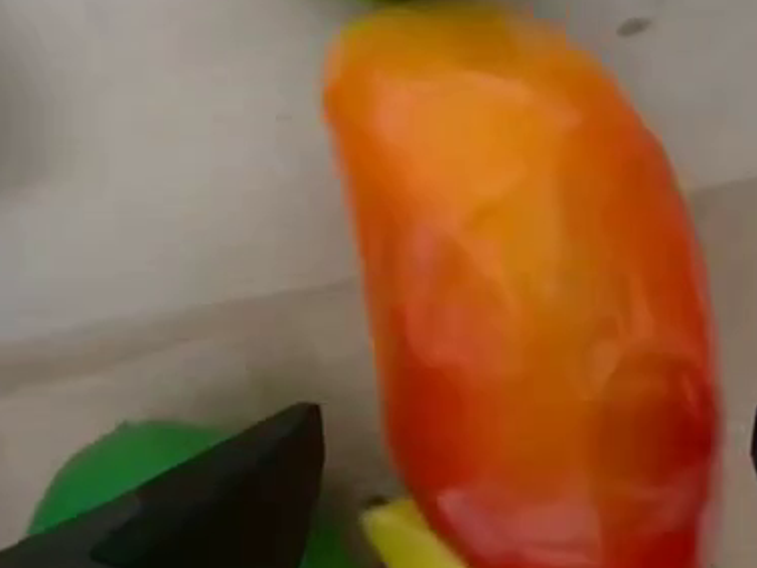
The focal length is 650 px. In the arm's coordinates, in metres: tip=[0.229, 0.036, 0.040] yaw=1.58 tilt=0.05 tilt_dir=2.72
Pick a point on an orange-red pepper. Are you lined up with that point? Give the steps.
Orange-red pepper: at (528, 317)
Spot straight below the gripper: (534, 436)
Error right in the picture ≈ -0.003 m
Error up in the picture ≈ 0.023 m
Picture right, in the arm's axes = (cos(yaw), sin(yaw)) = (cos(1.58), sin(1.58)) = (-0.009, 1.000)
Picture up, in the arm's axes = (-sin(yaw), cos(yaw)) = (-1.000, -0.009)
Move = error right × picture right + error up × picture up = -0.003 × (-0.009, 1.000) + 0.023 × (-1.000, -0.009) = (-0.023, -0.003) m
Goal = tip + move = (0.229, 0.036) + (-0.023, -0.003) = (0.206, 0.033) m
Length of the move = √((-0.023)² + (-0.003)²) = 0.023 m
Lined up (within 0.02 m)? 0.023 ≥ 0.02, so no
